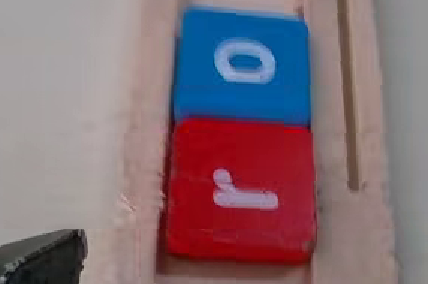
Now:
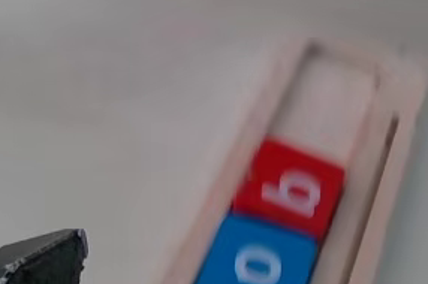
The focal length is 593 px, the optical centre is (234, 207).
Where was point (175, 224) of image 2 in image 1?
[115, 45]
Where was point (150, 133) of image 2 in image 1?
out of view
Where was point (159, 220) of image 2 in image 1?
[91, 44]
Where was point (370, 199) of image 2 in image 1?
out of view
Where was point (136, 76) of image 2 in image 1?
out of view
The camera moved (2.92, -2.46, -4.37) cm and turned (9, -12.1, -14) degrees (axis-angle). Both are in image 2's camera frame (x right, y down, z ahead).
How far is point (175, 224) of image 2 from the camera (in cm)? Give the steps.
In image 1: (115, 45)
Lens distortion: small
Without the rotation = (115, 45) rotated by (-9, 12.1, 14) degrees = (272, 135)
Shift in x = 272 − 175 = 97 px
Pixels from centre = 272 − 234 = 38 px
Depth = (focal length × move right − pixels from centre × move ahead) / shift = (593 × 2.92 − 38 × (-4.37)) / 97 = (1731.56 − (-166.06)) / 97 = 1897.62 / 97 = 19.6 cm
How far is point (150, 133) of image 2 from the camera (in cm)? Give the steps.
In image 1: out of view, so can't triangulate
Estimated depth ≈ 21.6 cm
